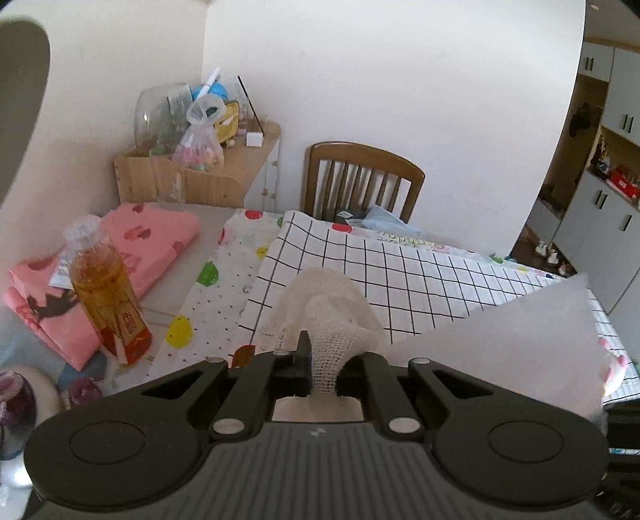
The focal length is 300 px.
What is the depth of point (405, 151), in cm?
114.6
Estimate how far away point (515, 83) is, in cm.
88.5
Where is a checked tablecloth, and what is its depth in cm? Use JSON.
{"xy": [400, 272], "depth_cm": 54.2}
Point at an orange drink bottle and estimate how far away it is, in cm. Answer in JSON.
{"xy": [106, 292], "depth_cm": 24.9}
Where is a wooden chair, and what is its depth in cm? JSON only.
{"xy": [360, 180], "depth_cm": 118.6}
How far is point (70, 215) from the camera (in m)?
0.470
